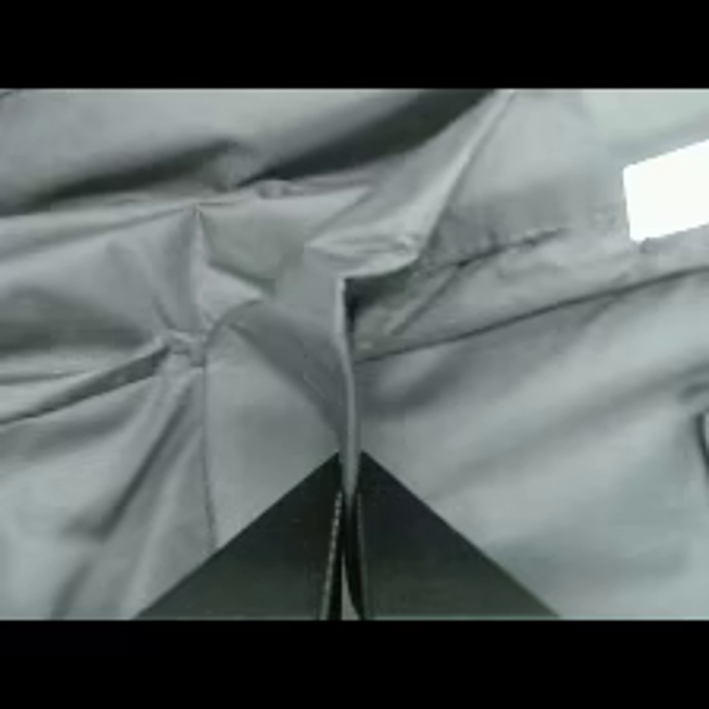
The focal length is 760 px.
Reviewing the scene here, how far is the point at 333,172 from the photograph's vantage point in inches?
7.33

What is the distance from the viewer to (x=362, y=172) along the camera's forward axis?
0.186 metres
